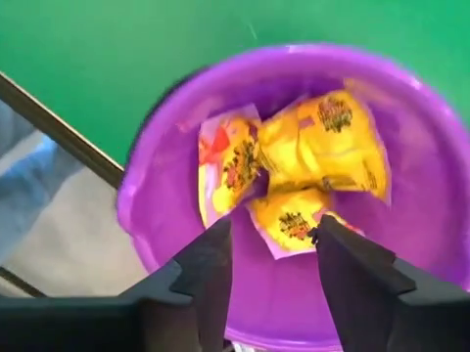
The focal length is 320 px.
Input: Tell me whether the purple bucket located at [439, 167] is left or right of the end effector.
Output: Right, judging by the image.
